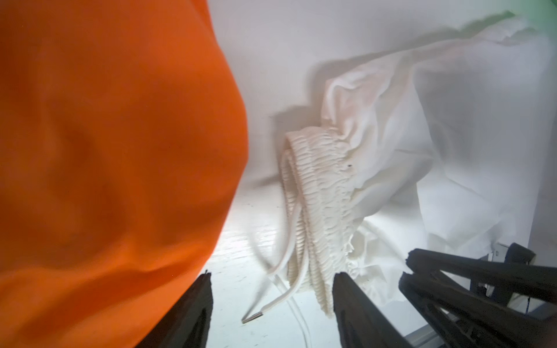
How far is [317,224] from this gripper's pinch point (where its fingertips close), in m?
0.06

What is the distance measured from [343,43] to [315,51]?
3.1 centimetres

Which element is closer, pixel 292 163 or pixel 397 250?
pixel 292 163

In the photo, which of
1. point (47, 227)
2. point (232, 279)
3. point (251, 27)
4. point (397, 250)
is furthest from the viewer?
point (397, 250)

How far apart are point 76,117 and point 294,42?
14.7cm

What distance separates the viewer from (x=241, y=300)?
0.17m

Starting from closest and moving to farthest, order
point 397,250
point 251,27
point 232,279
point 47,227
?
point 47,227
point 251,27
point 232,279
point 397,250

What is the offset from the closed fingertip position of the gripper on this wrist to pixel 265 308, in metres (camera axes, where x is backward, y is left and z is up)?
(-0.080, 0.010, -0.064)

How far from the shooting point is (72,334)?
0.11 m

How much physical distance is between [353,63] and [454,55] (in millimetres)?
151

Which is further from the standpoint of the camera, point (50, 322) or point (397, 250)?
point (397, 250)

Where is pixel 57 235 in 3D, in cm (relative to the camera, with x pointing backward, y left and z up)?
(-10.5, 11.8, -3.2)

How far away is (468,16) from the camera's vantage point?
0.24m

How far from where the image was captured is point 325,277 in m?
0.15

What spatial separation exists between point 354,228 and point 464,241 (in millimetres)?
288

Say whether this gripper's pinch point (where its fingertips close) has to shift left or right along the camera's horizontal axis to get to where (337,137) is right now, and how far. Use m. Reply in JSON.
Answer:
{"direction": "right", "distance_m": 0.049}

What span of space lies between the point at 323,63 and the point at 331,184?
3.82 inches

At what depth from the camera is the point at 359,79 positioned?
0.574 ft

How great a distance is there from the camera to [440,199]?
0.27m

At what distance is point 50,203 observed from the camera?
102 millimetres

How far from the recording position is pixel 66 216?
0.347ft

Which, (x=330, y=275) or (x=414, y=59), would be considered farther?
(x=414, y=59)

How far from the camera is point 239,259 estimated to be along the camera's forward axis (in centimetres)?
16.0

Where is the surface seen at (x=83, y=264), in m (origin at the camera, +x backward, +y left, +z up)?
(-0.111, 0.110, -0.050)

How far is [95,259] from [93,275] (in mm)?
10

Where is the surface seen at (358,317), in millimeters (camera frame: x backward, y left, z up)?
(-69, -29, -48)

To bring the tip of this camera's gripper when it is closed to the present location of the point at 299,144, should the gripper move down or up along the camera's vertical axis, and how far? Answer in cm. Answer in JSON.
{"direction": "up", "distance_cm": 6.9}
